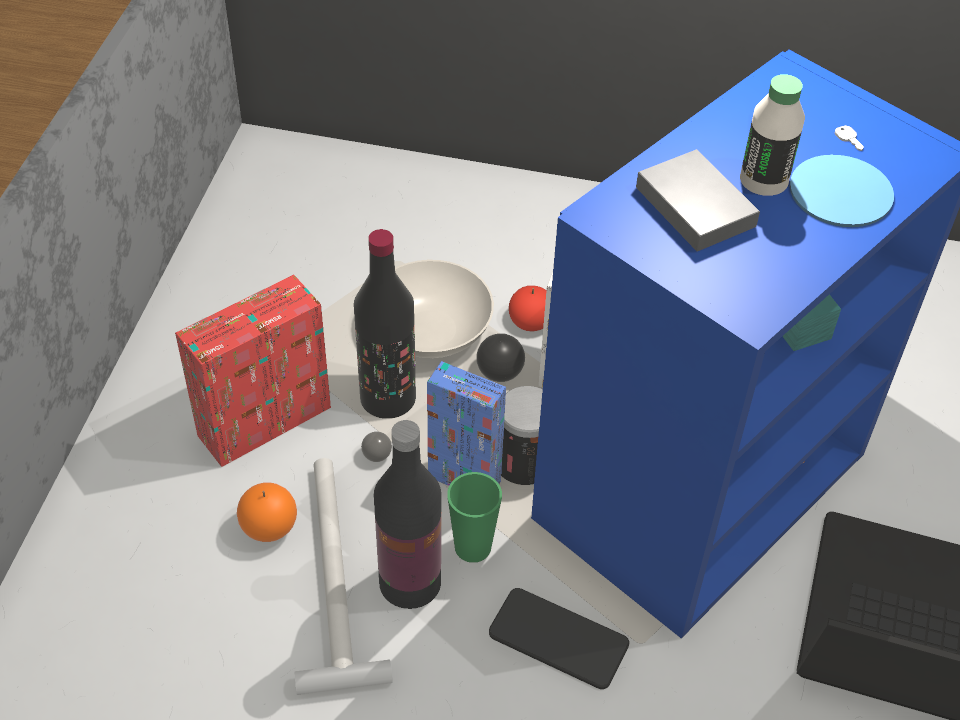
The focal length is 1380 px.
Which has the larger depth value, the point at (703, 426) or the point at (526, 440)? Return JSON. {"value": "point at (526, 440)"}
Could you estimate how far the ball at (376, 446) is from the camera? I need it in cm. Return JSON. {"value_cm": 178}
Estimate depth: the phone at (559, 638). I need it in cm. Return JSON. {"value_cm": 164}
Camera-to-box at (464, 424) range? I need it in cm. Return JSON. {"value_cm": 167}
